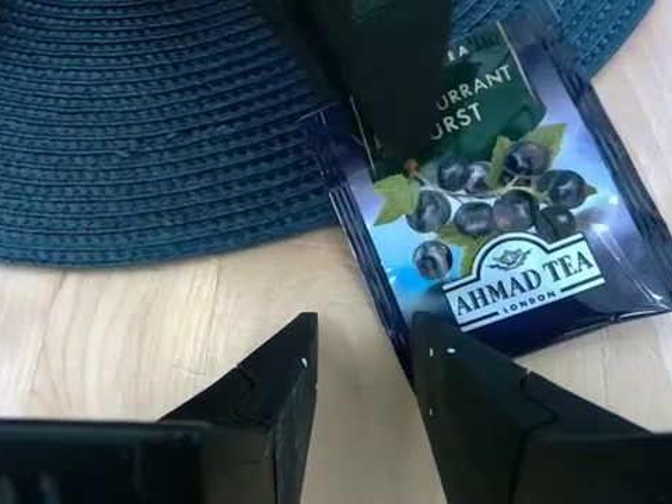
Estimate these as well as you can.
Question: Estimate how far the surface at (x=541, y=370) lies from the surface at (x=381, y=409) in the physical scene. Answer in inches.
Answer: 1.5 in

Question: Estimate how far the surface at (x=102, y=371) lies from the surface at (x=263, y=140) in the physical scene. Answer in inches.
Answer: 2.9 in

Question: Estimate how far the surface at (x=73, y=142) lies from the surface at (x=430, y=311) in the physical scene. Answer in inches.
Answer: 4.5 in

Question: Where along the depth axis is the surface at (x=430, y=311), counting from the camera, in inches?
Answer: 4.2 in

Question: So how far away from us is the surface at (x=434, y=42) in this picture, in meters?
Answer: 0.092 m

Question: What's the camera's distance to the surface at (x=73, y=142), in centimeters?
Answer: 13.1 cm

